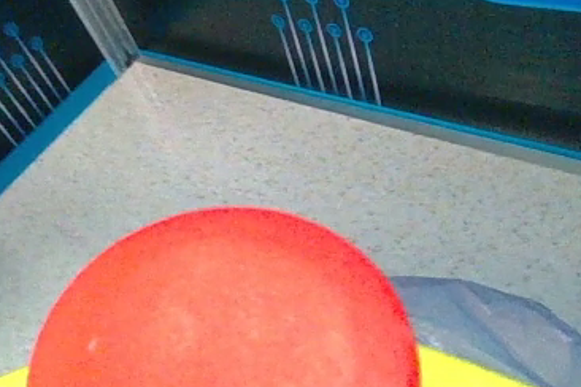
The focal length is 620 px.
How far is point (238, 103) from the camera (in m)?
0.755
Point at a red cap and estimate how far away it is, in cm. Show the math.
Location: (226, 362)
Edges: (32, 356), (416, 356)
Apparent size = 416 - 32 = 384 px
True size ≈ 3.6 cm
Depth = focal length × true size / apparent size = 620 × 3.6 / 384 = 5.8 cm
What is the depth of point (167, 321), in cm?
5.9
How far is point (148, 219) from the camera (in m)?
0.668
